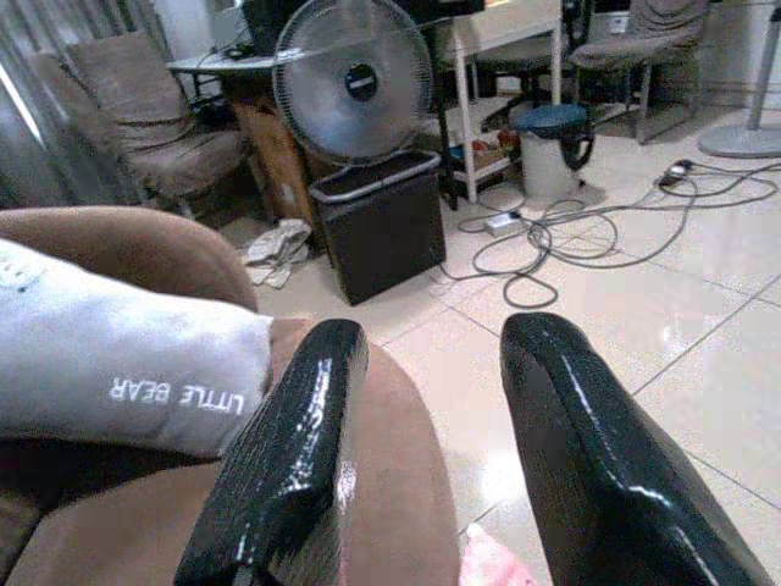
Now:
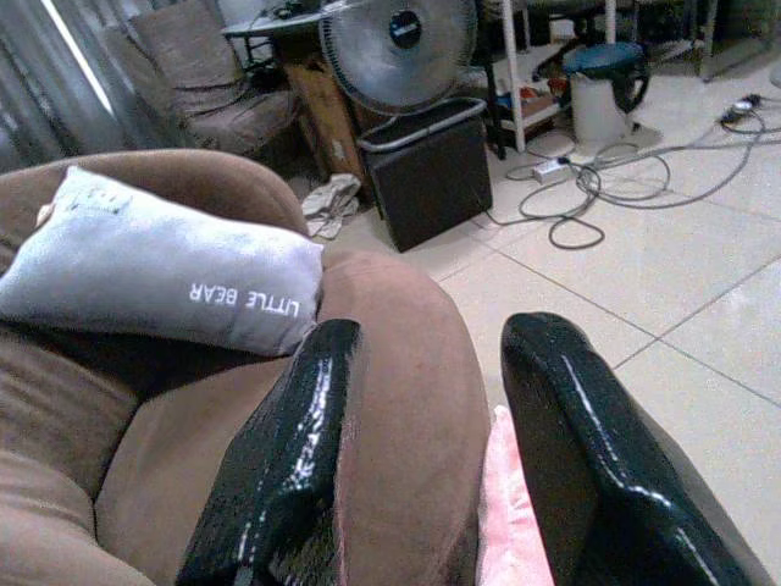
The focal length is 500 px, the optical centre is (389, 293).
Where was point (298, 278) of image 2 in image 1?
[243, 367]
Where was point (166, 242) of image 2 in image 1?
[84, 328]
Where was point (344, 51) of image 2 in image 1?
[298, 100]
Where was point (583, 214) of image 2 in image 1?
[536, 271]
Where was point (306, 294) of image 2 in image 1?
[252, 385]
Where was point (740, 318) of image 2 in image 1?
[692, 387]
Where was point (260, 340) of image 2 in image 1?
[196, 440]
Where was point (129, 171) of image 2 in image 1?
[44, 235]
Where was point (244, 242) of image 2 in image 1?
[180, 324]
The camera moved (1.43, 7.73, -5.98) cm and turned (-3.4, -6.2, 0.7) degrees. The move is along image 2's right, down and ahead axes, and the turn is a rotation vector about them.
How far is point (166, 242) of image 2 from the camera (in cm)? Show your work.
Match in image 1: (84, 328)
Lens distortion: small
Without the rotation = (84, 328) rotated by (3.4, 6.2, -0.7) degrees = (155, 300)
Disparity in y = 300 - 242 = 58 px
Pixels from centre = 300 - 293 = 7 px
Depth = (focal length · move down - pixels from centre · move ahead) / disparity = (500 · 7.73 - 7 · (-5.98)) / 58 = (3865 - (-41.86)) / 58 = 3906.86 / 58 = 67.4 cm
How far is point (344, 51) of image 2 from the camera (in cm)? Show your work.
Match in image 1: (298, 100)
Lens distortion: small
Without the rotation = (298, 100) rotated by (3.4, 6.2, -0.7) degrees = (349, 69)
Disparity in y = 69 - 51 = 18 px
Pixels from centre = 69 - 293 = -224 px
Depth = (focal length · move down - pixels from centre · move ahead) / disparity = (500 · 7.73 - (-224) · (-5.98)) / 18 = (3865 - 1339.52) / 18 = 2525.48 / 18 = 140.3 cm
